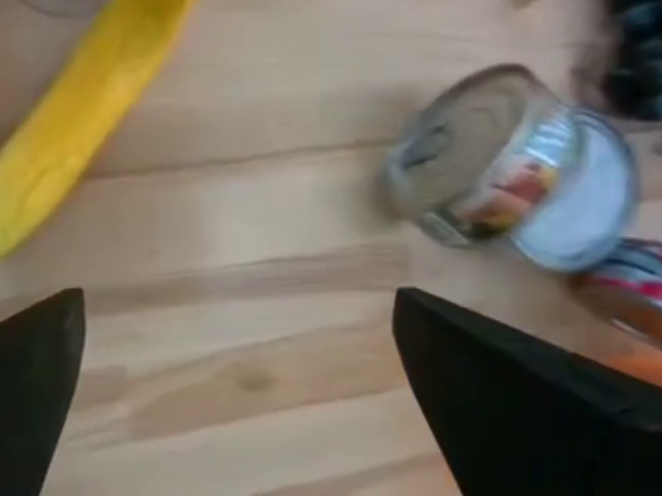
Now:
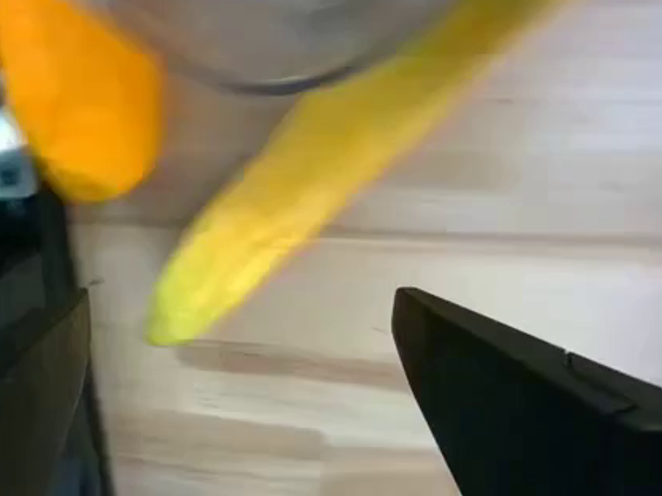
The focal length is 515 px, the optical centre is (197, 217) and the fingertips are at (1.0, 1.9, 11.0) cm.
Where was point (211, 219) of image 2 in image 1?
[3, 155]
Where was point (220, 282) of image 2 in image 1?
[20, 200]
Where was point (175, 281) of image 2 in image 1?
out of view
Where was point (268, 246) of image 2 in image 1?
[55, 168]
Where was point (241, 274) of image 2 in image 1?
[38, 191]
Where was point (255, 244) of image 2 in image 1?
[45, 167]
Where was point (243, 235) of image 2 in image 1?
[32, 161]
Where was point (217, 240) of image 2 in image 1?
[12, 166]
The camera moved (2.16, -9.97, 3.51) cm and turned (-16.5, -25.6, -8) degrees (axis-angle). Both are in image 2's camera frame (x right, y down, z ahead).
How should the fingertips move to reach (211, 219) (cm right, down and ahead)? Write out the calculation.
Same point in image 1: (3, 155)
Lens distortion: small
With the camera's turn undone = (3, 155) rotated by (16.5, 25.6, 8) degrees = (258, -10)
Parallax in y = -10 − 219 = -229 px
Pixels from centre = -10 − 217 = -227 px
Depth = (focal length × move down − pixels from centre × move ahead) / parallax = (515 × (-9.97) − (-227) × 3.51) / (-229) = (-5134.55 − (-796.77)) / (-229) = -4337.78 / (-229) = 18.9 cm
Right of the camera = (x − centre x) × depth / focal length = (211 − 197) × 18.9 / 515 = 0.5 cm
Down from the camera = (y − centre y) × depth / focal length = (219 − 217) × 18.9 / 515 = 0.1 cm
Offset = (right, down, depth) − fingertips = (0.5, 0.1, 18.9) − (1.0, 1.9, 11.0) = (-0.5, -1.8, 7.9) cm
Between the fingers? no
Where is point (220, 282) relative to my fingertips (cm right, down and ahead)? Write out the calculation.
Same point in image 1: (20, 200)
Lens distortion: small
With the camera's turn undone = (20, 200) rotated by (16.5, 25.6, 8) degrees = (270, 39)
Parallax in y = 39 − 282 = -243 px
Pixels from centre = 39 − 217 = -178 px
Depth = (focal length × move down − pixels from centre × move ahead) / parallax = (515 × (-9.97) − (-178) × 3.51) / (-243) = (-5134.55 − (-624.78)) / (-243) = -4509.77 / (-243) = 18.6 cm
Right of the camera = (x − centre x) × depth / focal length = (220 − 197) × 18.6 / 515 = 0.8 cm
Down from the camera = (y − centre y) × depth / focal length = (282 − 217) × 18.6 / 515 = 2.3 cm
Offset = (right, down, depth) − fingertips = (0.8, 2.3, 18.6) − (1.0, 1.9, 11.0) = (-0.2, 0.4, 7.6) cm
Between the fingers? no
